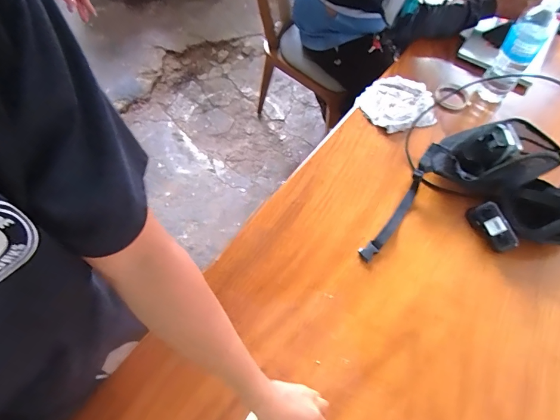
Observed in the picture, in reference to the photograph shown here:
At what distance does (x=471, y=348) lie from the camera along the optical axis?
61.8 cm

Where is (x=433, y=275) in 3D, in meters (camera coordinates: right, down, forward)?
(0.308, 0.130, 0.680)

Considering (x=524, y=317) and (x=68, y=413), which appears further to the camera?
(x=524, y=317)

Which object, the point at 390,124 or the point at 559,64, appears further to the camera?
the point at 559,64

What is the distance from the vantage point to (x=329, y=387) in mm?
587

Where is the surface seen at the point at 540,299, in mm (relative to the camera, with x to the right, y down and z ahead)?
(504, 173, 643)

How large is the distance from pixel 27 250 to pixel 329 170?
2.002 ft

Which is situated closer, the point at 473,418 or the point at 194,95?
the point at 473,418

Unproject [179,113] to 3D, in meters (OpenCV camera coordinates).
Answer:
(-0.542, -0.525, 1.971)

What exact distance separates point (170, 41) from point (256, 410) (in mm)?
2266

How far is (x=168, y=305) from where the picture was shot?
387 millimetres

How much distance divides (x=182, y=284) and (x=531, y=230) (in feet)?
2.219

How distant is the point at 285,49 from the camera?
1572 mm

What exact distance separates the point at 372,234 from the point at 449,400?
0.317 m

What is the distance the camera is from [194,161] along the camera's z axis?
5.948ft

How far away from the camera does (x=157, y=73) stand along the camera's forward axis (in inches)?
80.85

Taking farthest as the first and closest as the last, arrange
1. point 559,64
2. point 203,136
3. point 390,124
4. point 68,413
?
point 203,136 > point 559,64 > point 390,124 > point 68,413

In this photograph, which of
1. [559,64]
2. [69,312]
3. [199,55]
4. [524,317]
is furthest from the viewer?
[199,55]

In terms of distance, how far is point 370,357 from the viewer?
1.993 feet

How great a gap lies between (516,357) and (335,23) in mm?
1183

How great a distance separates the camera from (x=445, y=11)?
986 millimetres

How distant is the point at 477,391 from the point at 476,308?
0.474ft

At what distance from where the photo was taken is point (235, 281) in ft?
2.188
